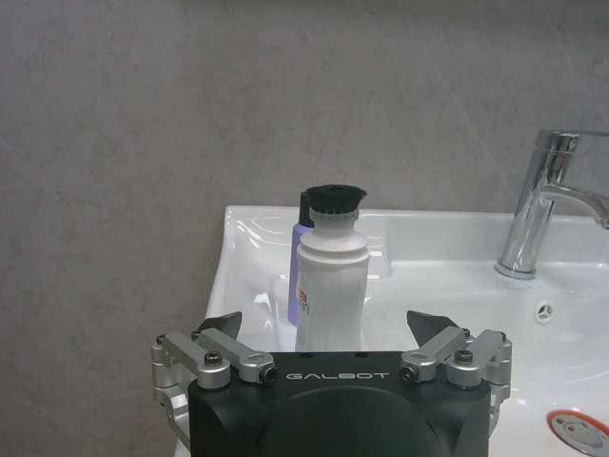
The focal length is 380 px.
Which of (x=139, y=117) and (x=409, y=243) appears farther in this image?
(x=409, y=243)

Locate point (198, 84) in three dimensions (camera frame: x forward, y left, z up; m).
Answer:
(0.451, 0.132, 0.181)

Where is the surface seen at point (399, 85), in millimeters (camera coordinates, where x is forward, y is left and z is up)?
(484, -120, 192)

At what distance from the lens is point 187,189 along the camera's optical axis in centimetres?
48.6

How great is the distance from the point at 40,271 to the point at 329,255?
0.473 meters

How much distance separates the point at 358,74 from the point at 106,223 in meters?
0.377

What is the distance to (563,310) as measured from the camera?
47.1 centimetres

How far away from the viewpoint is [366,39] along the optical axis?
46.2 cm

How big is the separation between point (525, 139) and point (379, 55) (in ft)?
0.810

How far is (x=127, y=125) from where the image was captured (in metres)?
0.454

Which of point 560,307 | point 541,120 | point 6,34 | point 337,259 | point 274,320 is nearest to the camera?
point 337,259

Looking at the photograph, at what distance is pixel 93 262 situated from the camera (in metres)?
0.497

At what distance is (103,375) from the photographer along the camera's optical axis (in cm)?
54.8

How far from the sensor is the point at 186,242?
0.507 meters

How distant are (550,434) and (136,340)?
537 mm

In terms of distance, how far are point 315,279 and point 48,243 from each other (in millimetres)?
444

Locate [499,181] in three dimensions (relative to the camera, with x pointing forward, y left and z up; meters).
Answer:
(0.544, -0.281, 0.076)

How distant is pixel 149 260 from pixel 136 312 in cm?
8.3

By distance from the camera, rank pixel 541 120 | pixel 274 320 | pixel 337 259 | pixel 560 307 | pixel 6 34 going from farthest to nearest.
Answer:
pixel 541 120 → pixel 560 307 → pixel 6 34 → pixel 274 320 → pixel 337 259

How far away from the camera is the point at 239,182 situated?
49.2cm

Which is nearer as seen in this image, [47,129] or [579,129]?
[47,129]

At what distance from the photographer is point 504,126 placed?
520mm

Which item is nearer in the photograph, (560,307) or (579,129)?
(560,307)
